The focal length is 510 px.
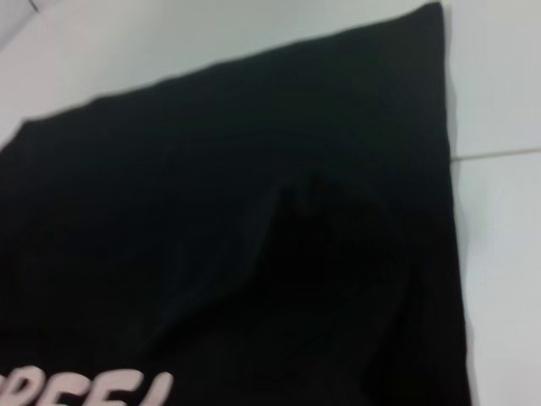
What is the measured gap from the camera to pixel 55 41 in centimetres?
83.9

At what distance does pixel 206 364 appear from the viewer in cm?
30.7

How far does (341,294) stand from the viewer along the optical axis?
30.5 centimetres

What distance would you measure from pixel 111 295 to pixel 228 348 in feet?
0.39

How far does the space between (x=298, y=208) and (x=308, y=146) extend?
72 millimetres

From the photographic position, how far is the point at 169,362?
1.045ft

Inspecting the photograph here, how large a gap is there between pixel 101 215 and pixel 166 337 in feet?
0.56

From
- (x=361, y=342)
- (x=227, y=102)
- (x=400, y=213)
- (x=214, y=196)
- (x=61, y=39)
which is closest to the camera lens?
(x=361, y=342)

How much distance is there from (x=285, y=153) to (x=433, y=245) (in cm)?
15.4

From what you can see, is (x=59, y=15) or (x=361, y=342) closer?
(x=361, y=342)

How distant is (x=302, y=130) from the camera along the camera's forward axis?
42.6 cm

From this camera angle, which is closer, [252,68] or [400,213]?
[400,213]

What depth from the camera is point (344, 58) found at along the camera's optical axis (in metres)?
0.48

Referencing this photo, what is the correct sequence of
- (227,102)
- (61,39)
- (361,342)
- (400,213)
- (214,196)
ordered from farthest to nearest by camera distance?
(61,39), (227,102), (214,196), (400,213), (361,342)

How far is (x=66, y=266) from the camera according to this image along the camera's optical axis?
426 millimetres

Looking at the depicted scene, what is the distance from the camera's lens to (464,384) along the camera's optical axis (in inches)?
9.76

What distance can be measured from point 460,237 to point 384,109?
5.50 inches

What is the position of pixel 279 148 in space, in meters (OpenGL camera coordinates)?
(0.003, 0.047, -0.422)

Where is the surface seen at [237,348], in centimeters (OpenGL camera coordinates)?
(-2.3, -8.6, -30.8)

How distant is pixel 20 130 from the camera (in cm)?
64.3

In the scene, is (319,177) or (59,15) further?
(59,15)

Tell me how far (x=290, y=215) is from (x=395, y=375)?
133 millimetres

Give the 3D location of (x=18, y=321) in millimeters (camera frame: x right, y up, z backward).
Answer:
(-199, -90, -399)
